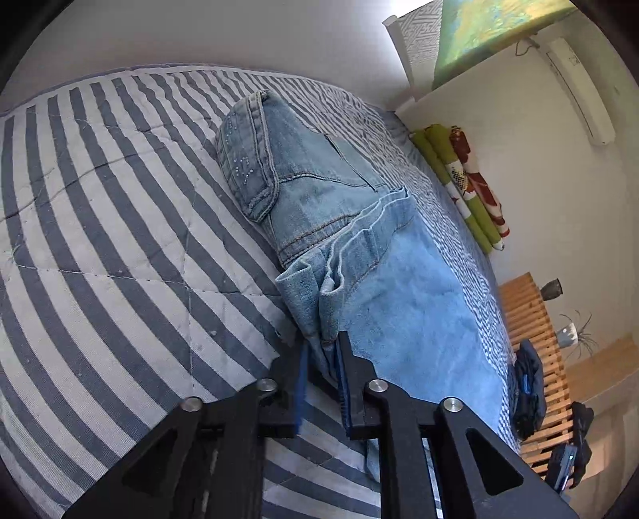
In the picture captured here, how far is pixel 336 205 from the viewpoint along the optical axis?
0.194 m

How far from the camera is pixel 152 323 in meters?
0.103

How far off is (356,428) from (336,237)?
12.6 cm

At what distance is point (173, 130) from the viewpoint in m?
0.156

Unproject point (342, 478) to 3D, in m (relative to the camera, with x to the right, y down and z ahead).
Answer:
(0.015, 0.144, 0.128)

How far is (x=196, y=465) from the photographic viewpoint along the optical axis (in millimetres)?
44

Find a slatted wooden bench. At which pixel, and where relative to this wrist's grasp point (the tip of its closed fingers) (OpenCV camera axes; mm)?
(528, 318), offset (1243, 240, 931)

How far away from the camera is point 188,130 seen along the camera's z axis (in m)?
0.167

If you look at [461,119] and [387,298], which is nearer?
[387,298]

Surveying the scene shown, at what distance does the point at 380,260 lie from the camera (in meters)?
0.210

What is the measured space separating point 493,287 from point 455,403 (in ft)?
4.594

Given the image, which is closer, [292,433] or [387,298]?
[292,433]

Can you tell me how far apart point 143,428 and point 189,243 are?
4.30 inches

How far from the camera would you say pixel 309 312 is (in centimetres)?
12.9

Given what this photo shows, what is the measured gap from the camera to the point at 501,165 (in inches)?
55.21

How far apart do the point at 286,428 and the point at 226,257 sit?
0.117 metres

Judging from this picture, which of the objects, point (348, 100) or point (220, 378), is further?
point (348, 100)

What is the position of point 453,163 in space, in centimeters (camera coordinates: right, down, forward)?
(79.5, -65.3, 121.2)
